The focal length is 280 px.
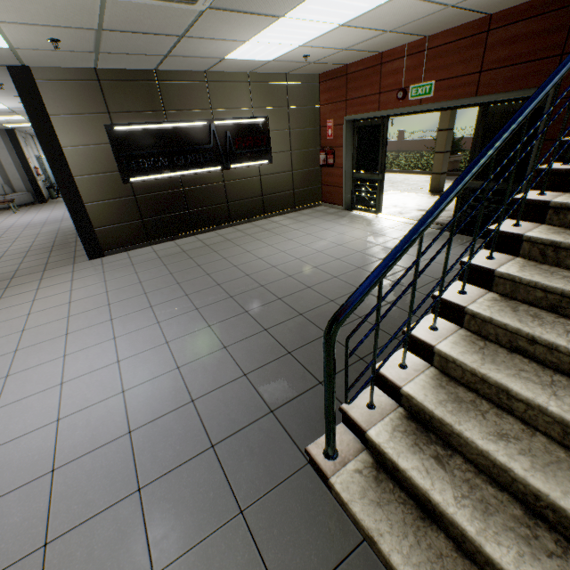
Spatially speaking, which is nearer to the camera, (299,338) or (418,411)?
(418,411)

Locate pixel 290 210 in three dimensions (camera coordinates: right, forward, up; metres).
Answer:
(0.17, 8.20, 2.14)

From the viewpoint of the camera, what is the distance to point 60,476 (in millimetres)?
1973

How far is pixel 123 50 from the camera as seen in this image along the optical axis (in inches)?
167

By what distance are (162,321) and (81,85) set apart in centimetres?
465

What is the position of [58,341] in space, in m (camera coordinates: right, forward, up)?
(-2.72, 3.42, -0.68)

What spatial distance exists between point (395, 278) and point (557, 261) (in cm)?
230

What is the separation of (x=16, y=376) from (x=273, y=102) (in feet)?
23.3

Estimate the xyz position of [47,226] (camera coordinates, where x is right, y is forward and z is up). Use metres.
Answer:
(-7.74, 9.29, 1.90)

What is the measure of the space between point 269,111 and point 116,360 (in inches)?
255

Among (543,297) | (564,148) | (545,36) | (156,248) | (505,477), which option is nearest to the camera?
(505,477)

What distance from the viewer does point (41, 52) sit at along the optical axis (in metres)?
4.02

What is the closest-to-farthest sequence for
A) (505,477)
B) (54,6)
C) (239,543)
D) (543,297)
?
(505,477)
(239,543)
(543,297)
(54,6)

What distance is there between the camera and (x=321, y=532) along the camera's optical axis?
158cm

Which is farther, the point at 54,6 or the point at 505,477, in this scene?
the point at 54,6

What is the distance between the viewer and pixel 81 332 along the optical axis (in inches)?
140

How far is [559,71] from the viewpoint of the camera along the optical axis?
5.36 feet

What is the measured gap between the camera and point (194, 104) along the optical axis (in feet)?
19.7

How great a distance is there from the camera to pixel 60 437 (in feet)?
7.36

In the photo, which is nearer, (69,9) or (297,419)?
(297,419)

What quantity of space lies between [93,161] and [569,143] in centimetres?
682

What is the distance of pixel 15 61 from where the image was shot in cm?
428

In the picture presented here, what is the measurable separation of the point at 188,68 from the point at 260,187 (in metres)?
2.83
